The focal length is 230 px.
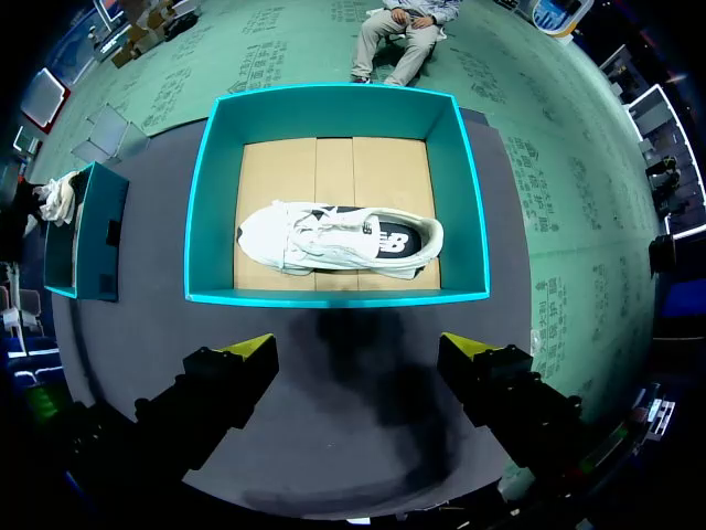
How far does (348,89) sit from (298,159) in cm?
15.7

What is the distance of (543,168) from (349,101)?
75.77 inches

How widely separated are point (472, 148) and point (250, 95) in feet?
1.46

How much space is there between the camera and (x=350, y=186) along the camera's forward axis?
38.9 centimetres

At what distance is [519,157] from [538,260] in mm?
780

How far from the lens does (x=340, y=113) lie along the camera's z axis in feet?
1.08

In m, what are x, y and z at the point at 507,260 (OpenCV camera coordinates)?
(0.306, 0.011, 0.408)

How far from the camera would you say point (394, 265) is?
0.29 m

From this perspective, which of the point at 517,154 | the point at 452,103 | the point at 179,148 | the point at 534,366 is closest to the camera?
the point at 452,103

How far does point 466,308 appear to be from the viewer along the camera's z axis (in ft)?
1.27

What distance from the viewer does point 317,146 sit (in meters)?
0.39

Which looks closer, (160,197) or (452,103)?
(452,103)

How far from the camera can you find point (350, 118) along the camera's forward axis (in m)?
0.34

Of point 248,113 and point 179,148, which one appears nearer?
point 248,113

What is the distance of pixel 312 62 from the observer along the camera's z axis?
1.32m

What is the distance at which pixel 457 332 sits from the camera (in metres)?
0.38

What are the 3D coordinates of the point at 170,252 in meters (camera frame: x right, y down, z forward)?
(-0.372, -0.004, 0.355)

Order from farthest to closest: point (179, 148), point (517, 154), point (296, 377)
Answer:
point (517, 154), point (179, 148), point (296, 377)

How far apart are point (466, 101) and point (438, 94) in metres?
1.61

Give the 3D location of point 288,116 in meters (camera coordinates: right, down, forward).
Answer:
(-0.114, -0.227, 0.325)

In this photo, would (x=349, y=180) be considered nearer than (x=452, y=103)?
No

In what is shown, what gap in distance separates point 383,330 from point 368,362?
0.06 m

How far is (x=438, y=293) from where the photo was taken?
0.29 metres
